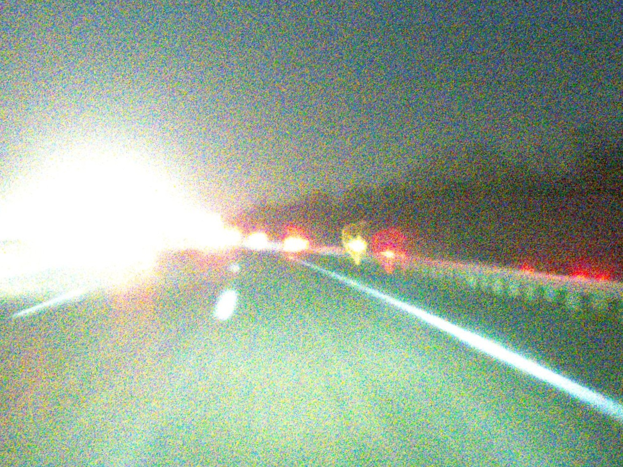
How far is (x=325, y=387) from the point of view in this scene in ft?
27.0

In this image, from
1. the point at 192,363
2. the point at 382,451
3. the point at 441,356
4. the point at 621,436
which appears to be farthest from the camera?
the point at 441,356

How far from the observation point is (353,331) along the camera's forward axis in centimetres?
1290

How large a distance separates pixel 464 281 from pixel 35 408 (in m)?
20.6

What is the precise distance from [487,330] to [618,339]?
192cm

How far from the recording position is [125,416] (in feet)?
22.4

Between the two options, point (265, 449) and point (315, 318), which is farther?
point (315, 318)

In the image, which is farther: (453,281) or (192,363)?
(453,281)

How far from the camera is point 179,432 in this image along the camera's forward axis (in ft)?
20.8

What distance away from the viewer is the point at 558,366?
31.0ft

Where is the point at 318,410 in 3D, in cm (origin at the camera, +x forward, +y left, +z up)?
(712, -6, -147)

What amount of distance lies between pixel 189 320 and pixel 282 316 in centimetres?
166

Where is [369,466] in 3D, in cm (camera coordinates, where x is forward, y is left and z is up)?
(544, -38, -147)

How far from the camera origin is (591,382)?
27.5 ft

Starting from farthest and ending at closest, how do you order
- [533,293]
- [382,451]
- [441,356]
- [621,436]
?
[533,293] → [441,356] → [621,436] → [382,451]

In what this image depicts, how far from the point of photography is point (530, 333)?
510 inches

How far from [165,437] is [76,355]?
4.40m

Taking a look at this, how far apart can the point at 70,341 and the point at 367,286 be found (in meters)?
13.5

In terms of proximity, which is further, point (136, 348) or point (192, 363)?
point (136, 348)

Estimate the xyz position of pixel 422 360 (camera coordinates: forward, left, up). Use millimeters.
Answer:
(10008, -1353, -1477)

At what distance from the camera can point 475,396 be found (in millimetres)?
7854

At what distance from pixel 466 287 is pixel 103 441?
1998 cm

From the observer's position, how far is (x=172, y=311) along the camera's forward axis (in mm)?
15459
